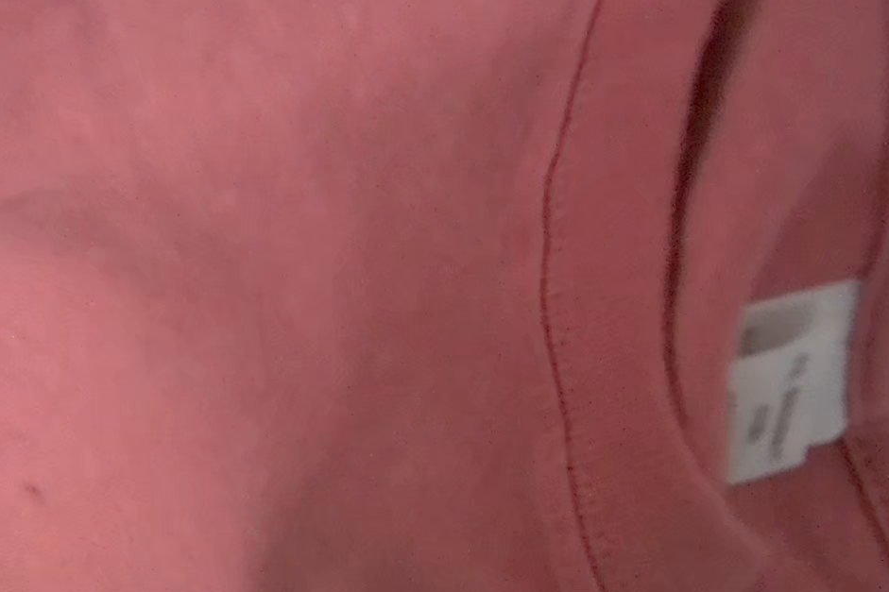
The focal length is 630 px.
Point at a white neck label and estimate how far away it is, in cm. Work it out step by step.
Location: (792, 381)
Edge pixels: (781, 472), (798, 290)
Size in pixels = √((798 − 781)² + (472 − 290)²) = 183 px
True size ≈ 2.5 cm
Depth = focal length × true size / size in pixels = 630 × 2.5 / 183 = 8.6 cm
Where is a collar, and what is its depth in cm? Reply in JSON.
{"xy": [624, 398], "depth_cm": 9.5}
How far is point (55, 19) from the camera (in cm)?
9.8
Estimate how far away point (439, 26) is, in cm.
8.8
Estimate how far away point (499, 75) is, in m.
0.088
